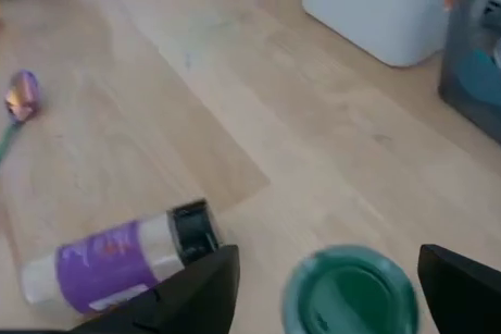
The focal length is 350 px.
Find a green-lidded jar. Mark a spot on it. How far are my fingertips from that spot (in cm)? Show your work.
Where the fingertips would meet: pixel (328, 258), depth ≈ 10.9 cm
Green-lidded jar: pixel (351, 324), depth ≈ 10.7 cm
Forward = object depth - fingertip depth = 10.7 - 10.9 = -0.2 cm
Right of the fingertips ≈ 0.7 cm
Down from the fingertips ≈ 2.0 cm
Straight-line distance = √(forward² + right² + down²) = √((-0.2)² + 0.7² + 2.0²) = 2.1 cm
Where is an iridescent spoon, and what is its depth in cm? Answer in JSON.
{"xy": [23, 97], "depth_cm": 34.9}
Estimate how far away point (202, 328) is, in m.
0.076
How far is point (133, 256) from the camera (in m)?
0.203
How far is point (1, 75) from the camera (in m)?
0.401
